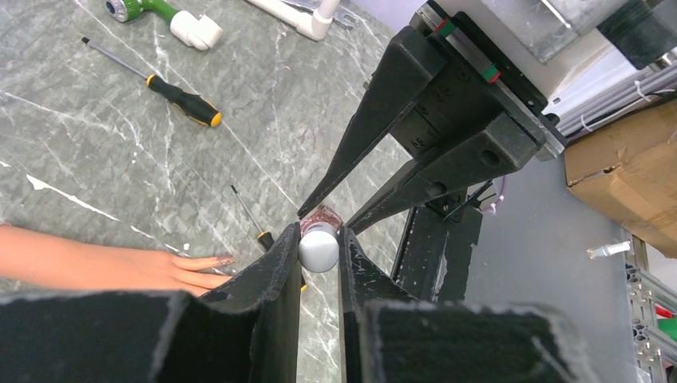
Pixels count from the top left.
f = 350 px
How much greater is the camera distance to pixel (317, 292) than to the white cap at pixel (319, 249) in mm? Roughly is fine. Return JSON.
=> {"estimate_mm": 312}
Which lies at the greater depth: pixel (321, 168) or pixel (359, 146)? Return JSON.
=> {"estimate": "pixel (321, 168)"}
Of the two, the nails at pixel (220, 260) and pixel (299, 235), which one is farther back? Return JSON.
=> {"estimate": "nails at pixel (220, 260)"}
Could you estimate how far pixel (307, 203) is from the camera in mm? Roughly is fine. Return JSON.
=> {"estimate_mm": 197}
Please determine whether pixel (614, 70) is closer to the camera than pixel (126, 100). Return JSON.
=> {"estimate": false}
Determine the distance from pixel (321, 168) to the white cap at pixel (319, 249). Give it in mm. Roughly is fine. Return JSON.
=> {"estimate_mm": 393}
